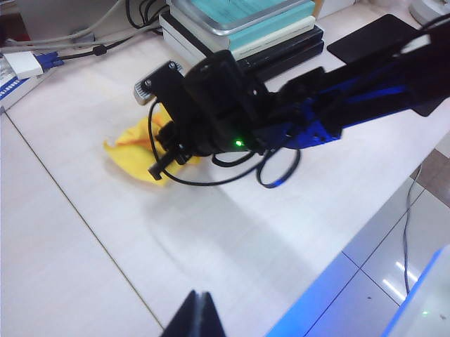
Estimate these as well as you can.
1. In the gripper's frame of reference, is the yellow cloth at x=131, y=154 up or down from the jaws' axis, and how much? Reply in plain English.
Move the gripper 128 mm down.
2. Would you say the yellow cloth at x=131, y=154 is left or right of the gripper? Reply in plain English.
I'd say left.
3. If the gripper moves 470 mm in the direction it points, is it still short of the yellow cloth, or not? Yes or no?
no
